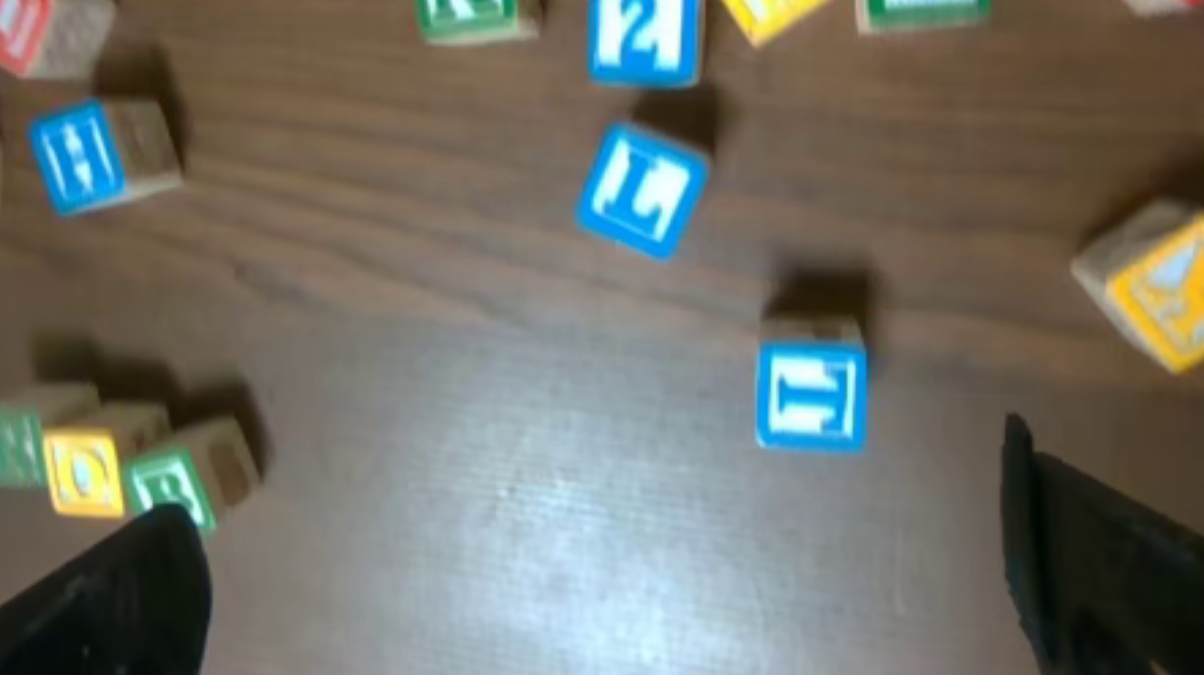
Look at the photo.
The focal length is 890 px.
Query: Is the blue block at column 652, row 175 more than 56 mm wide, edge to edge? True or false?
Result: False
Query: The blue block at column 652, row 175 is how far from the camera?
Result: 24.9 cm
